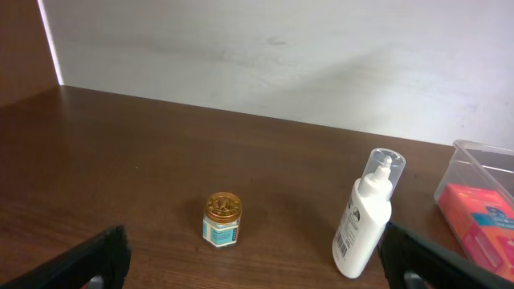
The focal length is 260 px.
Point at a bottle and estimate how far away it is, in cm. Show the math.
Location: (366, 216)
Edge pixels: (347, 205), (388, 220)
Size in the image = sqrt((388 - 347)**2 + (220 - 205)**2) = 44 px
True size ~ 3.8 cm
Depth = focal length * true size / size in the image = 260 * 3.8 / 44 = 22.5 cm
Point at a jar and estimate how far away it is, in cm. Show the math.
Location: (223, 207)
Edge pixels: (218, 247), (226, 192)
Size in the image = sqrt((226 - 218)**2 + (247 - 192)**2) = 56 px
True size ~ 6.0 cm
Depth = focal length * true size / size in the image = 260 * 6.0 / 56 = 27.9 cm
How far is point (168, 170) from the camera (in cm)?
40.6
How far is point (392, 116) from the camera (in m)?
0.602
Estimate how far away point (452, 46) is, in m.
0.518
